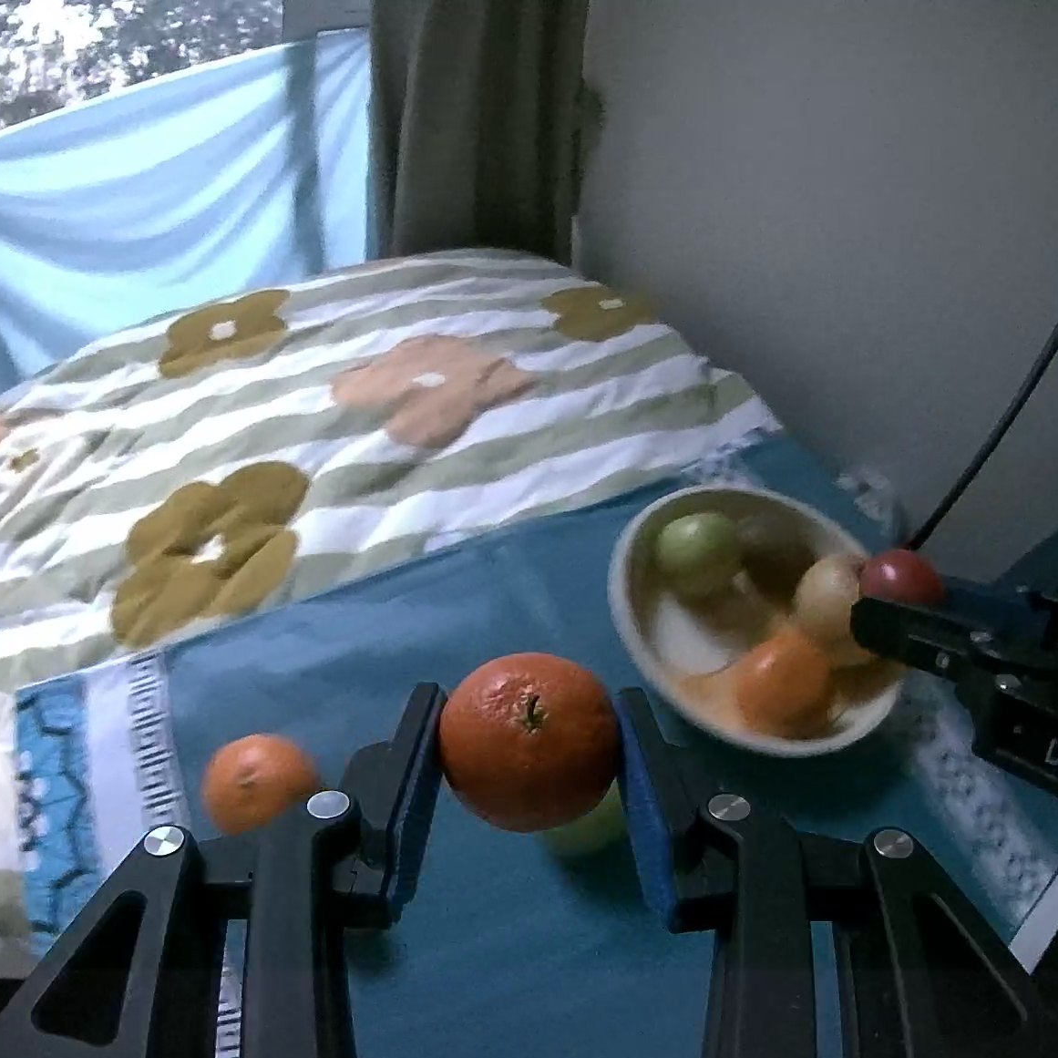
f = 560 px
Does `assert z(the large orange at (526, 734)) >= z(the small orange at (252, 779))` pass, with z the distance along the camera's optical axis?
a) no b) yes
a) no

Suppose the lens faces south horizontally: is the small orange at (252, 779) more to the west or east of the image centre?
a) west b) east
b) east

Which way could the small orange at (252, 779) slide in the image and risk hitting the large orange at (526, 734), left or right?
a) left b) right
b) right

